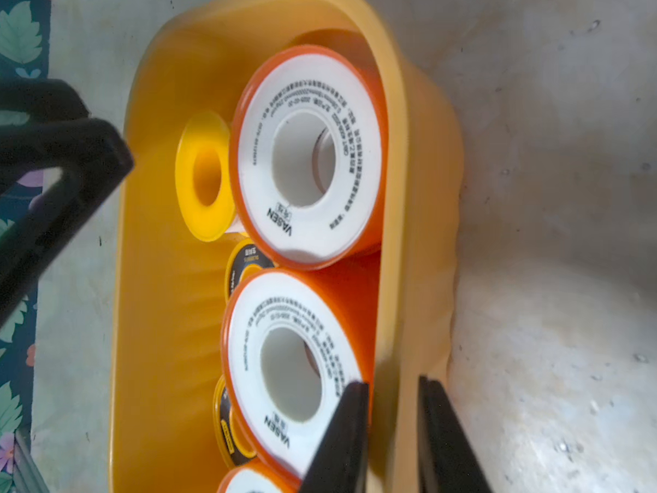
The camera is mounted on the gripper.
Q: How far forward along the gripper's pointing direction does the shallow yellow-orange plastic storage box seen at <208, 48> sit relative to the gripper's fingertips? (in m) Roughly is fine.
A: Around 0.10 metres.
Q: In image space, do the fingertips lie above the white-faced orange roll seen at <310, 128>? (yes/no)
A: No.
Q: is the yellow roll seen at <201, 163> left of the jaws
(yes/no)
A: Yes.
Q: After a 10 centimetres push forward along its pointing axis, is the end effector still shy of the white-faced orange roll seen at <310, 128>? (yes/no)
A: No.
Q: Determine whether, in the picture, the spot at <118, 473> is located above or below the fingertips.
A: Below.
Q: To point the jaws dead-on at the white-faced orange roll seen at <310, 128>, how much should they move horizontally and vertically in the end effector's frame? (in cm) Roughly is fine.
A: Left: 3 centimetres; up: 5 centimetres.
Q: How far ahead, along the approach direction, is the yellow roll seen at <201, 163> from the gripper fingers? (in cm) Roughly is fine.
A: Around 9 centimetres.
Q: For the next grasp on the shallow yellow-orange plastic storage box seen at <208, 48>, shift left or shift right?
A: Left.
